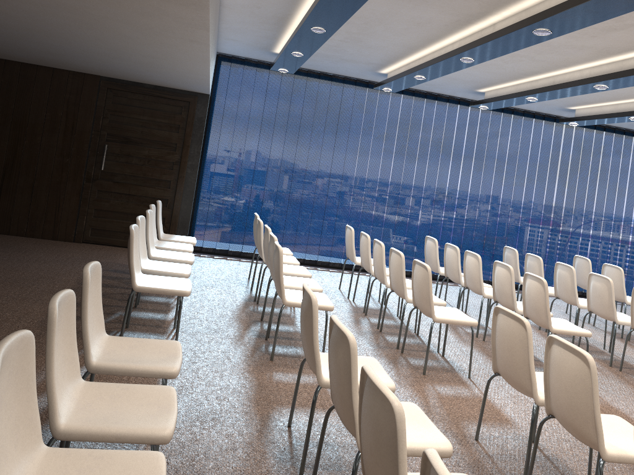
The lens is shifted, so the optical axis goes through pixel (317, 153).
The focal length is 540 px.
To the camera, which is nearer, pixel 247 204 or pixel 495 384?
pixel 495 384

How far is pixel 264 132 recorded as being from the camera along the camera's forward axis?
340 inches

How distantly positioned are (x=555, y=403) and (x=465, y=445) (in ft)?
2.89

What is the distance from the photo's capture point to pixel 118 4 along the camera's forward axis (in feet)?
12.1

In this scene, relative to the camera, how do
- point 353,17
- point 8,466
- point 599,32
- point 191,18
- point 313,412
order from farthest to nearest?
point 353,17 → point 599,32 → point 191,18 → point 313,412 → point 8,466

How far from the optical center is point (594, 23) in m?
3.99

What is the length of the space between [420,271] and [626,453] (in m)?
2.32

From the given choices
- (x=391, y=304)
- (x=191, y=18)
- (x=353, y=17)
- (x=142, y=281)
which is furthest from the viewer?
(x=391, y=304)

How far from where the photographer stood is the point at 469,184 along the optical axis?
934 cm

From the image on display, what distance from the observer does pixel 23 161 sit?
7.72 m

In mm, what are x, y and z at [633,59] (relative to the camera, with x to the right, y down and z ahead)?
(3188, -956, 5473)

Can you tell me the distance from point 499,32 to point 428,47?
1628mm

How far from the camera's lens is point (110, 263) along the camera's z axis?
6899mm

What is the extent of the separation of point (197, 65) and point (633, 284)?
888cm

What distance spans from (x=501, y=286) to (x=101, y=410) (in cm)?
438

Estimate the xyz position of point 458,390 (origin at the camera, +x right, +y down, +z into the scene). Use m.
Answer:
(1.11, 1.87, 4.27)

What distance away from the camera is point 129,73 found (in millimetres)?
7174

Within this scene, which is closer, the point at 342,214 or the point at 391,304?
the point at 391,304

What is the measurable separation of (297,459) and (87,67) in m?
5.96

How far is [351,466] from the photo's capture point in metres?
2.91

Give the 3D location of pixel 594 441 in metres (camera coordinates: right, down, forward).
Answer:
(1.28, 1.33, 2.51)

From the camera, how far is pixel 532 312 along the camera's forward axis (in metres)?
5.03

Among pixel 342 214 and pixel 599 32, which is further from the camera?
pixel 342 214
